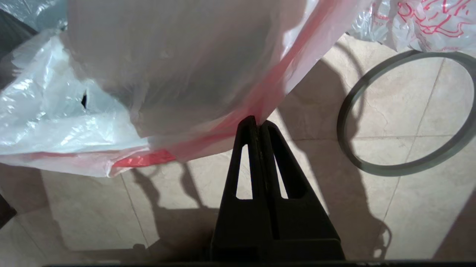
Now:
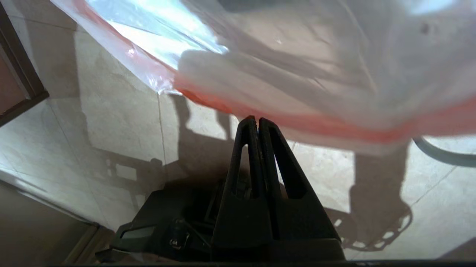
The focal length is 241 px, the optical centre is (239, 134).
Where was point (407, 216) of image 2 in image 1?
[385, 230]
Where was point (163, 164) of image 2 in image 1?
[146, 247]
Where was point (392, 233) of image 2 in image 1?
[380, 250]
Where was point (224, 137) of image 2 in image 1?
[196, 206]
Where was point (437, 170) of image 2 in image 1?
[387, 183]
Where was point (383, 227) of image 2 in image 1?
[370, 247]
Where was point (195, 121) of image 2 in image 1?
[165, 198]
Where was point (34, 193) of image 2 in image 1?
out of view
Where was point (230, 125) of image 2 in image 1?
[198, 194]
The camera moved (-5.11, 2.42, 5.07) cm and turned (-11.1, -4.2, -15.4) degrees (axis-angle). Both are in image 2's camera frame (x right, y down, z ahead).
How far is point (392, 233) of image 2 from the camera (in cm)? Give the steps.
Match in image 1: (380, 250)
Lens distortion: small
With the camera's turn undone = (380, 250) rotated by (11.1, 4.2, 15.4) degrees = (362, 234)
Parallax in x = 362 - 392 = -30 px
Pixels from centre = 362 - 239 = 123 px
Depth = (focal length * move right - pixels from centre * move ahead) / parallax = (241 * (-5.11) - 123 * 5.07) / (-30) = (-1231.51 - 623.61) / (-30) = -1855.12 / (-30) = 61.8 cm
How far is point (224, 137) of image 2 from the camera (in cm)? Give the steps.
Match in image 1: (196, 206)
Lens distortion: small
With the camera's turn undone = (196, 206) rotated by (11.1, 4.2, 15.4) degrees = (204, 146)
Parallax in x = 204 - 224 = -20 px
Pixels from centre = 204 - 239 = -35 px
Depth = (focal length * move right - pixels from centre * move ahead) / parallax = (241 * (-5.11) - (-35) * 5.07) / (-20) = (-1231.51 - (-177.45)) / (-20) = -1054.06 / (-20) = 52.7 cm
